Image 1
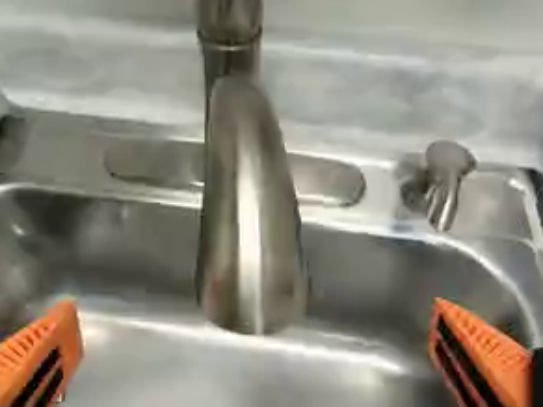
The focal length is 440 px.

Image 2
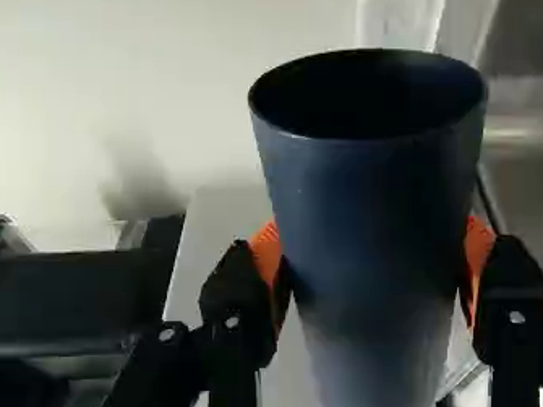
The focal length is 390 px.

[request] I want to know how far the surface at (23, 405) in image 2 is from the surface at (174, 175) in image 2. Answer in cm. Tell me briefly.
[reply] Roughly 35.5 centimetres in a straight line.
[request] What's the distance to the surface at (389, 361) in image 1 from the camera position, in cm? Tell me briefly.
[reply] The camera is 53.7 centimetres from the surface at (389, 361) in image 1.
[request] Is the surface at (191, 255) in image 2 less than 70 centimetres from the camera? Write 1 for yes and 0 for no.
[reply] 1
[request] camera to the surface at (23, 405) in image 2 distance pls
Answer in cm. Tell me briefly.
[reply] Approximately 63.4 centimetres.
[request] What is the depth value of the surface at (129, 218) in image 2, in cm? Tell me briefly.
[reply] Looks like 81.2 centimetres.
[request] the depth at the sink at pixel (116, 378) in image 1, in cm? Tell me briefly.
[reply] Around 52.6 centimetres.
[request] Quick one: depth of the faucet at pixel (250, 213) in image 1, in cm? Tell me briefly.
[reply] Around 18.2 centimetres.
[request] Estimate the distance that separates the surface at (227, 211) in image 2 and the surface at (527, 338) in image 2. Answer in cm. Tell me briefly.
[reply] It comes to 50.0 centimetres.
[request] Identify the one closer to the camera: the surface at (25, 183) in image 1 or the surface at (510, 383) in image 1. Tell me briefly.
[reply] That's the surface at (510, 383) in image 1.
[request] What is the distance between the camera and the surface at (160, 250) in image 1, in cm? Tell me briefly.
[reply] About 47.8 centimetres.
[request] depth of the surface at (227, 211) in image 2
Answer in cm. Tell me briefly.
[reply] About 58.8 centimetres from the camera.
